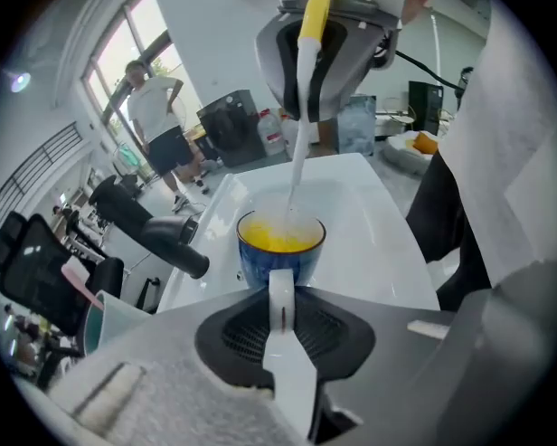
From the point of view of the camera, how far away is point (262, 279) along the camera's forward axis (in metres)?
0.11

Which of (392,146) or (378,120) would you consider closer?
(392,146)

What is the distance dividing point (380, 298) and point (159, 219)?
0.874 ft

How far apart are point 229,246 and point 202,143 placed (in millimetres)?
2510

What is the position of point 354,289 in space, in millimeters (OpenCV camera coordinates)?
(96, 85, 149)

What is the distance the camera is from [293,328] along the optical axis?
0.09m

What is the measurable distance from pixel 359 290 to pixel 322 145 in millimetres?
2426

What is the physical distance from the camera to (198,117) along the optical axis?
130.0 cm

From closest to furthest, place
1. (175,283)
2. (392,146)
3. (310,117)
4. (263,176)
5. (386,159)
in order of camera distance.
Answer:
(310,117) → (175,283) → (263,176) → (392,146) → (386,159)

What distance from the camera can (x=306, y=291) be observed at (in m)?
0.09

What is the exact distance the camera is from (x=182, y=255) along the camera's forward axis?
175 mm

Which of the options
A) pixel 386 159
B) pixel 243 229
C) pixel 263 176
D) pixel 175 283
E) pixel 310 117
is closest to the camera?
pixel 310 117

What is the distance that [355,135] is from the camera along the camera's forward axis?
143.6 cm

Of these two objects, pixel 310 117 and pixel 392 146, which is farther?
pixel 392 146

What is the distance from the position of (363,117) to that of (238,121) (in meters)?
1.50

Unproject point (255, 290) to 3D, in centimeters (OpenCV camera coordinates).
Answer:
(-1.7, 5.2, 9.7)

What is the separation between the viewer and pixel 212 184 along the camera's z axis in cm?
167.9

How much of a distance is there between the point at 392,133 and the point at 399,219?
2472mm

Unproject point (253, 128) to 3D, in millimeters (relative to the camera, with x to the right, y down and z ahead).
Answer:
(-292, -1120, 1393)

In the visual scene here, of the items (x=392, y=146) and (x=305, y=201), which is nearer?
(x=305, y=201)

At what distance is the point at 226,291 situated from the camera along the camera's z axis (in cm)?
18.8

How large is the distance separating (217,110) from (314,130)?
144.7 cm

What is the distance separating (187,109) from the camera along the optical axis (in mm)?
1799
